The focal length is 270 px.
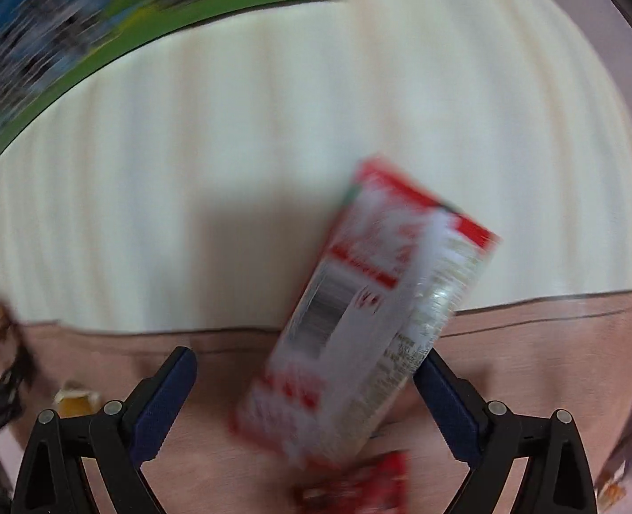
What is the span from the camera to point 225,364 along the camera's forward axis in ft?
0.345

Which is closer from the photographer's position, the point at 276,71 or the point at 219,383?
the point at 276,71

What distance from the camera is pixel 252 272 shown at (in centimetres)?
9.6

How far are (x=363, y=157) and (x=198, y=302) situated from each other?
0.265ft

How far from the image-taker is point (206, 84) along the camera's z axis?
85 mm

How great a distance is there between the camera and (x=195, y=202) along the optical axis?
0.092m

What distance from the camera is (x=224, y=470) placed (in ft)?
0.372

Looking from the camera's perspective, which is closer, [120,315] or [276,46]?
[276,46]

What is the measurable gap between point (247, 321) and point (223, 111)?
0.080 meters

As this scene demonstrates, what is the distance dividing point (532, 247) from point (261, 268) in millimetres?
108

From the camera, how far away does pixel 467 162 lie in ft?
0.275

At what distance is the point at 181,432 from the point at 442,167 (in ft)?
0.572

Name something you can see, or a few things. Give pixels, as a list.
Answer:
- red-and-white packet [372,326]
- small red packet [359,499]
- blue-and-green printed box [40,60]

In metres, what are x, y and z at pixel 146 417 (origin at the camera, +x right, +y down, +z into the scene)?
(-0.049, 0.046, 0.058)

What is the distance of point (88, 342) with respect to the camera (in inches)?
4.29

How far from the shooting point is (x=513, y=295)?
0.289 feet

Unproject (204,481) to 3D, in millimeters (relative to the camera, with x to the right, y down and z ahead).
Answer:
(-68, 137, 115)
